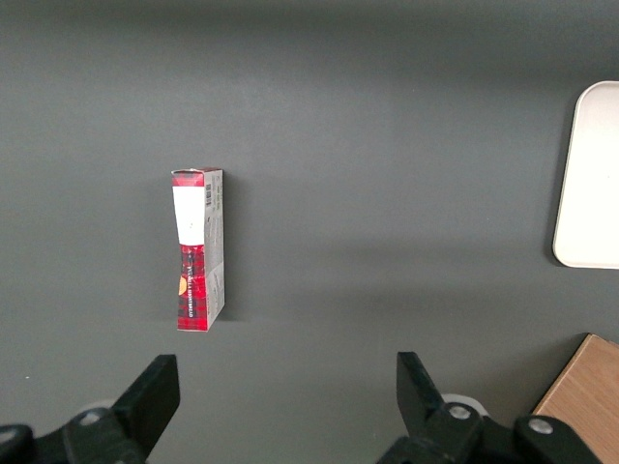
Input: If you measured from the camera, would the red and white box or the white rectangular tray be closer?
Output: The red and white box.
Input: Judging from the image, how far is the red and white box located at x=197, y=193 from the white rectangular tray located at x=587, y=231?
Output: 54.9 centimetres.
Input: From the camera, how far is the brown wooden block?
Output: 54.2 centimetres.
